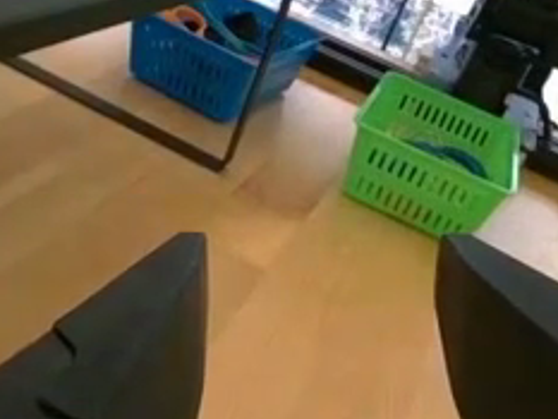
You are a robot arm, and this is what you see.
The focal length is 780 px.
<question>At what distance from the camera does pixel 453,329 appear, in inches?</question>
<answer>Estimated at 4.0 inches.</answer>
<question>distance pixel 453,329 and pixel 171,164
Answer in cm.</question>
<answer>It's about 40.3 centimetres.</answer>
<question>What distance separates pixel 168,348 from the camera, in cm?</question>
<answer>Maybe 7.8 centimetres.</answer>
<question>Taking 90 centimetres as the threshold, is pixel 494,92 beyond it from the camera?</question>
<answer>nope</answer>
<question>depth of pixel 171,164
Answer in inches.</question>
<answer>Depth: 19.3 inches.</answer>
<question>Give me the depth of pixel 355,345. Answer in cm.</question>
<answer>About 39.8 centimetres.</answer>
